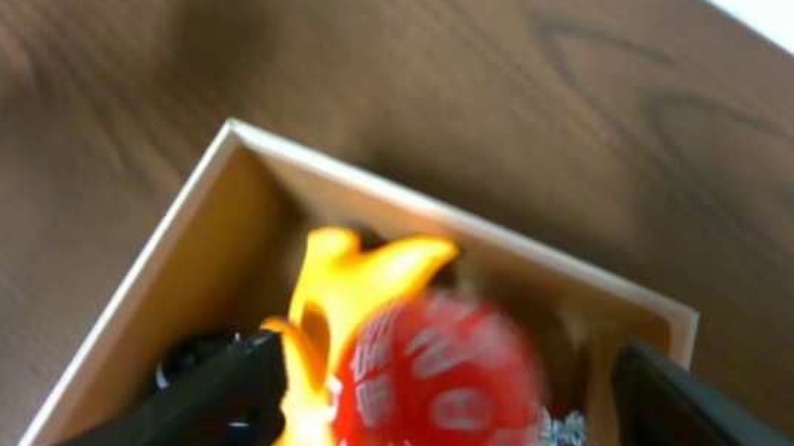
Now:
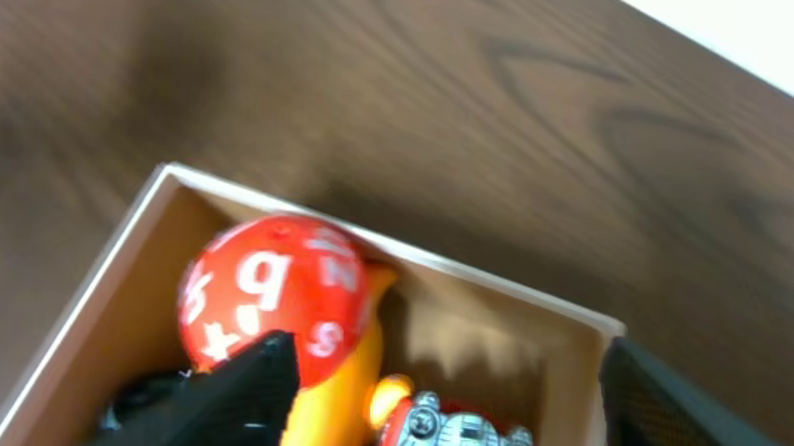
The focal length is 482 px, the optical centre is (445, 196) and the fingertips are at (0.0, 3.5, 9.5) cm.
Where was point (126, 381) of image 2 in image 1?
[176, 341]
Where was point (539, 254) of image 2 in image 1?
[584, 236]
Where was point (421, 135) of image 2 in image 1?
[468, 109]
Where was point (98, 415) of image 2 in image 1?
[147, 376]
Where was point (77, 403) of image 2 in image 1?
[130, 364]
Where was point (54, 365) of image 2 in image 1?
[107, 332]
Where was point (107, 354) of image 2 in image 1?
[159, 315]
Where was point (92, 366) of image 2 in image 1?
[145, 327]
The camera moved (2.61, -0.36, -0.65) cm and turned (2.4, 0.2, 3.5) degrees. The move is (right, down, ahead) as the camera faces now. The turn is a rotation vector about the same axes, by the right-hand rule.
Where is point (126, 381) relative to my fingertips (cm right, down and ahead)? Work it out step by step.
Same point in image 1: (176, 341)
Lens distortion: small
With the camera's turn undone = (176, 341) rotated by (-2.4, -0.2, -3.5) degrees = (180, 380)
Parallax in x = 180 - 126 = 54 px
Pixels from centre = 180 - 445 = -265 px
Depth = (focal length * move right - pixels from centre * move ahead) / parallax = (482 * 2.61 - (-265) * (-0.65)) / 54 = (1258.02 - 172.25) / 54 = 1085.77 / 54 = 20.1 cm
Right of the camera: about -13.5 cm
Down from the camera: about 7.9 cm
From the fingertips = (right, down, depth) - fingertips = (-13.5, 7.9, 20.1) - (0.0, 3.5, 9.5) = (-13.5, 4.4, 10.6) cm
Is that point where the fingertips would close? no
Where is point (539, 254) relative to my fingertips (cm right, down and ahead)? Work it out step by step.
Same point in image 1: (584, 236)
Lens distortion: small
With the camera's turn undone = (584, 236) rotated by (-2.4, -0.2, -3.5) degrees = (586, 248)
Parallax in x = 586 - 539 = 47 px
Pixels from centre = 586 - 445 = 141 px
Depth = (focal length * move right - pixels from centre * move ahead) / parallax = (482 * 2.61 - 141 * (-0.65)) / 47 = (1258.02 - (-91.65)) / 47 = 1349.67 / 47 = 28.7 cm
Right of the camera = (x - centre x) * depth / focal length = (539 - 445) * 28.7 / 482 = 5.6 cm
Down from the camera = (y - centre y) * depth / focal length = (254 - 196) * 28.7 / 482 = 3.5 cm
From the fingertips = (right, down, depth) - fingertips = (5.6, 3.5, 28.7) - (0.0, 3.5, 9.5) = (5.6, 0.0, 19.2) cm
Is that point where the fingertips would close? no
